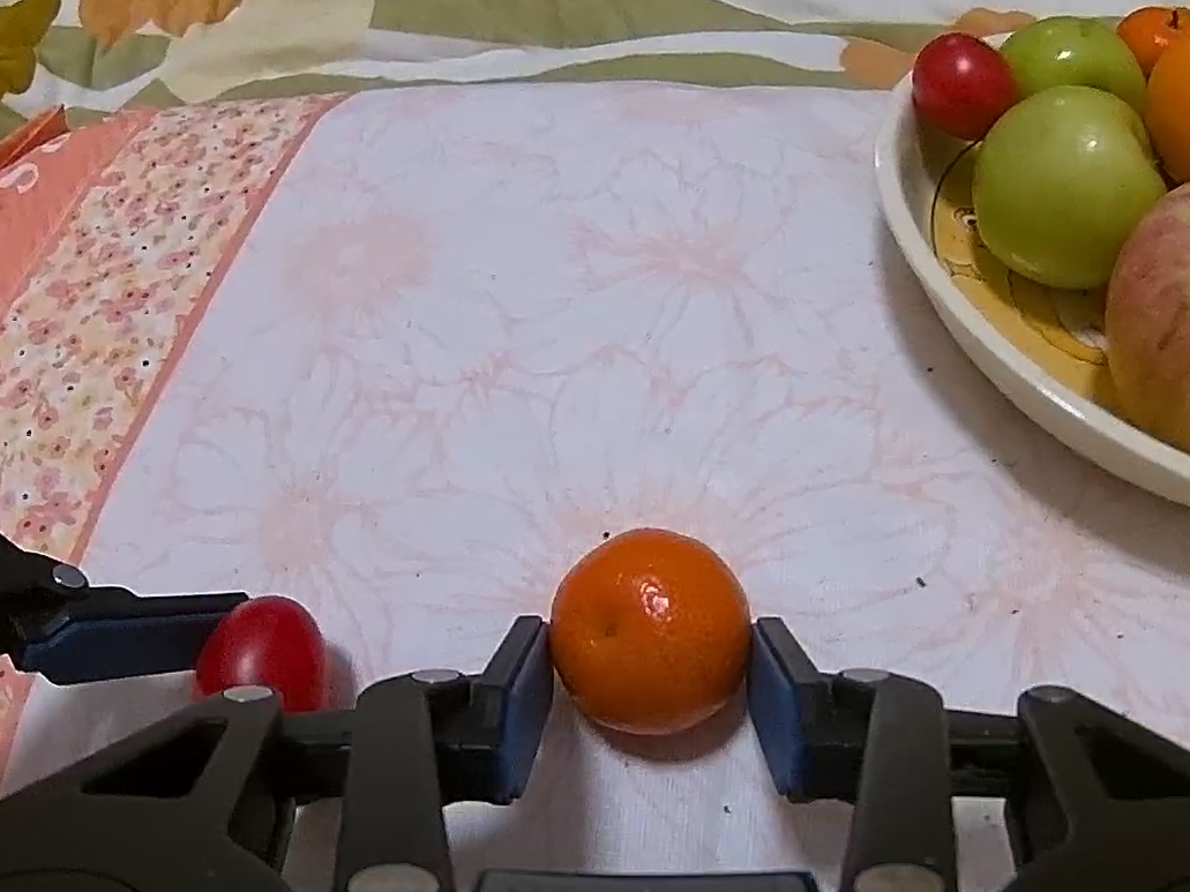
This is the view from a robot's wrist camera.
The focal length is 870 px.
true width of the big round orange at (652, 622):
0.033m
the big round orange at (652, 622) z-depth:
0.133m
